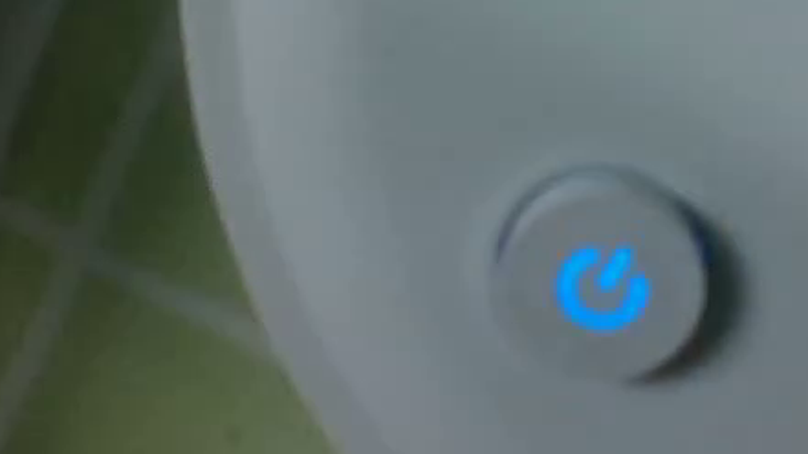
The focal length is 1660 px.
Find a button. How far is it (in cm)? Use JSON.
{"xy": [596, 253], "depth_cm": 11.9}
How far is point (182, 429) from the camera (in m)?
0.163
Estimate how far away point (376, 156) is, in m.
0.121
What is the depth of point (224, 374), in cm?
16.1
